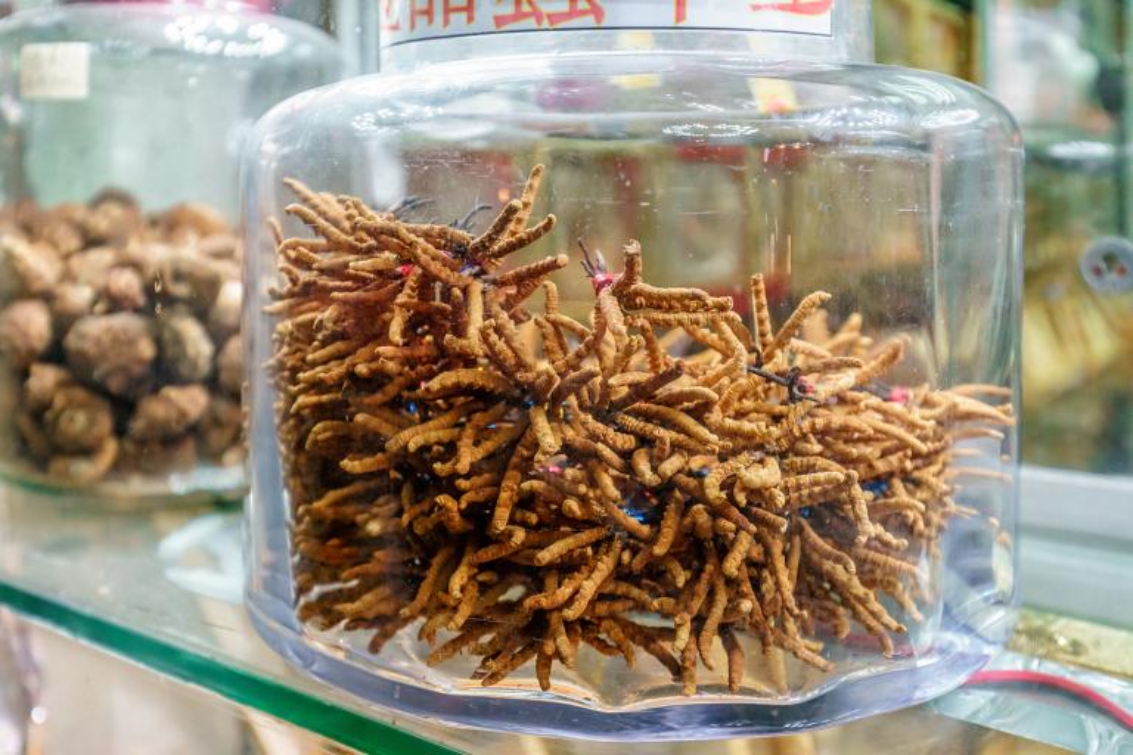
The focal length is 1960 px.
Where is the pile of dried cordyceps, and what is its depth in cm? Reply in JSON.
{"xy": [589, 456], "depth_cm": 50.4}
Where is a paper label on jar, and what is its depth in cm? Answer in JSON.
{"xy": [55, 71], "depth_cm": 76.9}
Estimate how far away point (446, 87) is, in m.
0.543
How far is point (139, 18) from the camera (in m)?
0.773
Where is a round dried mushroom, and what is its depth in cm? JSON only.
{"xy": [112, 353], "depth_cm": 73.3}
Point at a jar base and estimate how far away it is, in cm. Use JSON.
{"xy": [642, 718], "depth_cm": 50.9}
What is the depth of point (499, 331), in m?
0.513
